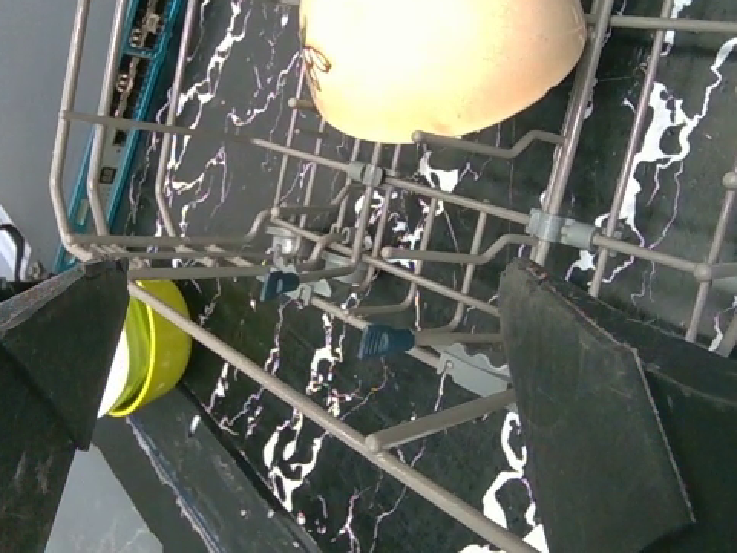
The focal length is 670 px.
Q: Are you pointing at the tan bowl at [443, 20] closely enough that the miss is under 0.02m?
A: No.
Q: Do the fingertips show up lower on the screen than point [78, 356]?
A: No.
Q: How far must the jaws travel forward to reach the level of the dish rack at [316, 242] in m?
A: 0.159m.
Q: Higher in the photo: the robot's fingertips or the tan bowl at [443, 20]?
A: The tan bowl at [443, 20].
